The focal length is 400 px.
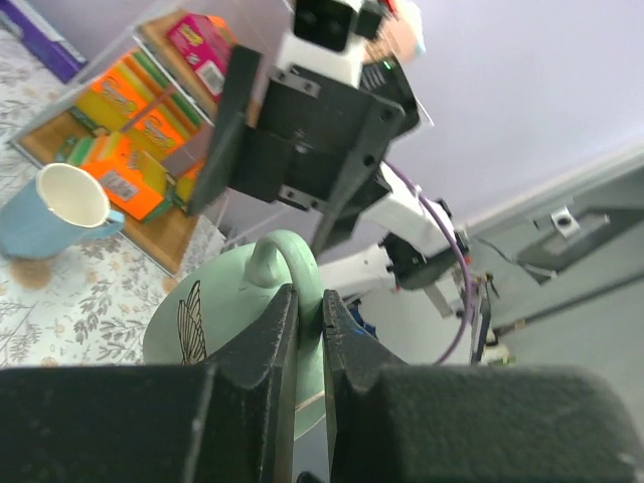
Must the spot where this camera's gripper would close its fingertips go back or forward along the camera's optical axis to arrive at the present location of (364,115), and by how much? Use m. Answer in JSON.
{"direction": "forward", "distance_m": 0.125}

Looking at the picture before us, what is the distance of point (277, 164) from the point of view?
0.967ft

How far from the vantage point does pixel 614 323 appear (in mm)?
2287

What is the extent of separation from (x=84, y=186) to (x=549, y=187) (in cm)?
85.8

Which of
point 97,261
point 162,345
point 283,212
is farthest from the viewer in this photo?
point 283,212

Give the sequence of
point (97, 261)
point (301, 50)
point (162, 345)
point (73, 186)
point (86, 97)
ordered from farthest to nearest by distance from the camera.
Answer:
point (86, 97) → point (97, 261) → point (73, 186) → point (301, 50) → point (162, 345)

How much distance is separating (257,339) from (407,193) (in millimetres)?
423

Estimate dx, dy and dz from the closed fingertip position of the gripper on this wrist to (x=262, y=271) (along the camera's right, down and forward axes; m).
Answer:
(-0.017, -0.009, -0.007)

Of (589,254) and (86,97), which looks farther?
(589,254)

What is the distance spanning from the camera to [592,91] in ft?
2.37

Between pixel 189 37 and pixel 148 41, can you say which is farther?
pixel 189 37

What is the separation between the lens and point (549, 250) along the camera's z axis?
0.81 meters

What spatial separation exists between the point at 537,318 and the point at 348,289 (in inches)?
94.70

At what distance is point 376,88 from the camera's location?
0.33m

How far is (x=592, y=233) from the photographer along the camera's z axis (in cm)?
77.9

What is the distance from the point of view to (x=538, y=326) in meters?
2.50

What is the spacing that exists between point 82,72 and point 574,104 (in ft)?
2.92

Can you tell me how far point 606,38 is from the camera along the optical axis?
670 mm

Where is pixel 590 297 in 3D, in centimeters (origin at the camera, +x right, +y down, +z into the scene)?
(172.9, 32.7, 244.3)

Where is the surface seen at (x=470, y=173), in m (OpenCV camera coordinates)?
(0.327, -0.150, 0.822)

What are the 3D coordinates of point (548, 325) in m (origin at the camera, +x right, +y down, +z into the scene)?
(1.483, 0.507, 2.470)

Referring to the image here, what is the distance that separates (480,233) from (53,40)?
34.91 inches

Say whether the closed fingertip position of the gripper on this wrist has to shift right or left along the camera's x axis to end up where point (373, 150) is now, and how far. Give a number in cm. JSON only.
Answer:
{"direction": "right", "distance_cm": 4.1}

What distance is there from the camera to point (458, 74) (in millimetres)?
703

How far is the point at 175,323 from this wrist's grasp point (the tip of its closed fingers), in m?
0.05

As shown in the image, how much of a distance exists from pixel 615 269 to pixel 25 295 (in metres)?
3.01

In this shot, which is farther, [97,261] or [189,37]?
[97,261]
